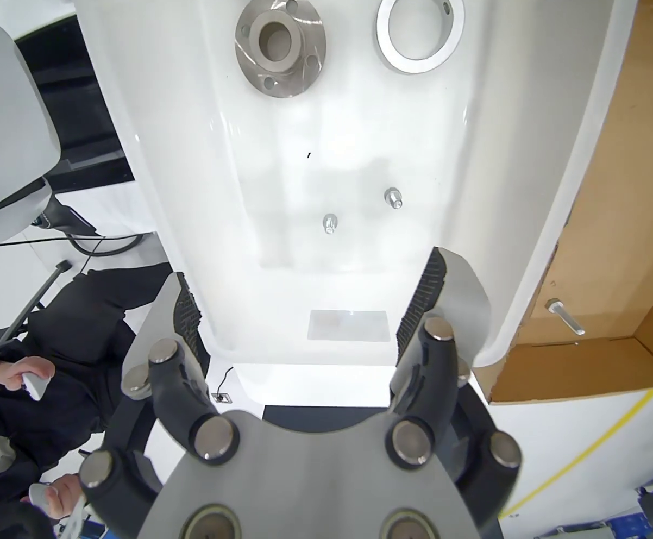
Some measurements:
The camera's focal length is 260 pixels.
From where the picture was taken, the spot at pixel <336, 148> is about 0.190 m away.
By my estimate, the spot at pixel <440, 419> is 0.065 m from the camera.
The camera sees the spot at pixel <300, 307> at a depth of 0.285 m.
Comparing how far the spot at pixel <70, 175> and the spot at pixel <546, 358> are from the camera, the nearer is the spot at pixel <546, 358>.
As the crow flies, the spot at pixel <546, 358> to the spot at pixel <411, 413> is 0.311 m.
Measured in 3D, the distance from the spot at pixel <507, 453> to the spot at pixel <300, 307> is 0.232 m.
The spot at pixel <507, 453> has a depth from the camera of 0.067 m.
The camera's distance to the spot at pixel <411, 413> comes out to 0.065 m.
